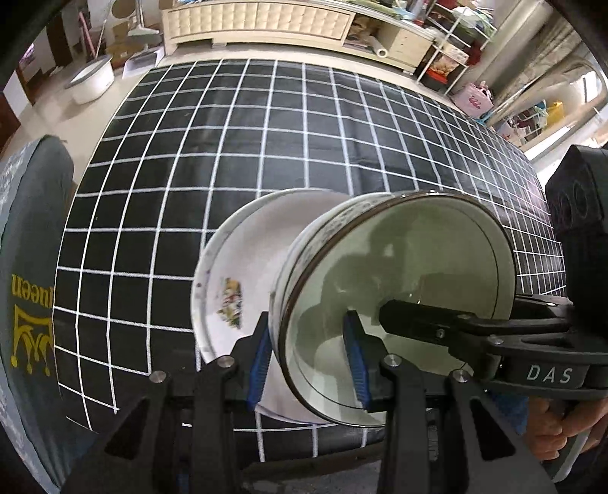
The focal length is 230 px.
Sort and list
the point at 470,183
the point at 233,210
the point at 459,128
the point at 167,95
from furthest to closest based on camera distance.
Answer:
1. the point at 459,128
2. the point at 470,183
3. the point at 167,95
4. the point at 233,210

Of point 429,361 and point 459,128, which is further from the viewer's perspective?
point 459,128

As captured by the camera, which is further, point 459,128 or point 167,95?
point 459,128

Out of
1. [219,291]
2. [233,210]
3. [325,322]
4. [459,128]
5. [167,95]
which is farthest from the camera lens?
[459,128]

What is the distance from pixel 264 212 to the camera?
0.564 feet

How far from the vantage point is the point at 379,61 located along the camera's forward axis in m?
1.196

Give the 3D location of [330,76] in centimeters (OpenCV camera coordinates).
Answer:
(4.1, -31.6, 32.3)

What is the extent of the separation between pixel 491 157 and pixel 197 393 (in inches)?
24.70

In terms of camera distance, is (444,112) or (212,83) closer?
(212,83)

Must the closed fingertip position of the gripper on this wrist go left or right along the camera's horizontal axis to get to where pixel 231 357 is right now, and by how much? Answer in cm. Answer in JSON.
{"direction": "left", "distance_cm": 2.8}

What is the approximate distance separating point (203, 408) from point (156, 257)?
0.180 meters

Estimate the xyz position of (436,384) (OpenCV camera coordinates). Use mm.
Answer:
(46, 46, 65)

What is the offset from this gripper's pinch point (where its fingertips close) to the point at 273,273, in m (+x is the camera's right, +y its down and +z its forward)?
(-0.027, -0.020, 0.056)

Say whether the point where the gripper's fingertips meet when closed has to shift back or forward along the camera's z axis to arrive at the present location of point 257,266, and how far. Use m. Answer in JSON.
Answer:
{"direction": "forward", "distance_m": 0.050}

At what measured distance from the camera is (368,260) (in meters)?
0.120

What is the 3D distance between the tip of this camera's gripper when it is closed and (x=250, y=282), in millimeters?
65

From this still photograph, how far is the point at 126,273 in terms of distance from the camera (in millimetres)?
176

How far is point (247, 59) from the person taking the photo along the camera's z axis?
0.302m

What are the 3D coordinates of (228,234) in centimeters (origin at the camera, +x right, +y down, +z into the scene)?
(-5.5, -1.5, 15.8)

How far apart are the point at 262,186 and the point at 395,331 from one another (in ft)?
0.614

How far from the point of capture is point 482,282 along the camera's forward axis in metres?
0.114

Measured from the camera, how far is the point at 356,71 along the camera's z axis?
1068mm

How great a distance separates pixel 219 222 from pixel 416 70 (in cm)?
187.8

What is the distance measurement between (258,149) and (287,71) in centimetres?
20.3

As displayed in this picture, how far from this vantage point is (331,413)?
9.7cm

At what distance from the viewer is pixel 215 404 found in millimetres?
56

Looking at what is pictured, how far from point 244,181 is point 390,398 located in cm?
22.7
